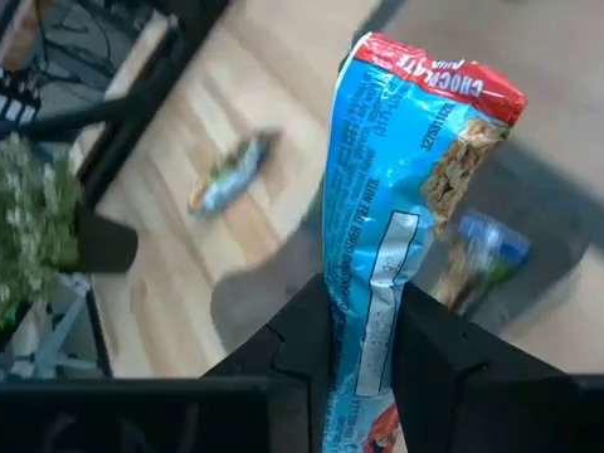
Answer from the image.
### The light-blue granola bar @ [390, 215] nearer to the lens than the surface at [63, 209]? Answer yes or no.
yes

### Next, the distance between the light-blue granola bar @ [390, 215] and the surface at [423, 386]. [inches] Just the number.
1.3

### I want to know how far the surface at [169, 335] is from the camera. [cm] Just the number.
43.3

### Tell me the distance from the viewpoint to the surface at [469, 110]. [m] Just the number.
0.077

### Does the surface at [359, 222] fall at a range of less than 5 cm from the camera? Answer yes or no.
no

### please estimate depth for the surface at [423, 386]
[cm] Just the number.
7.4

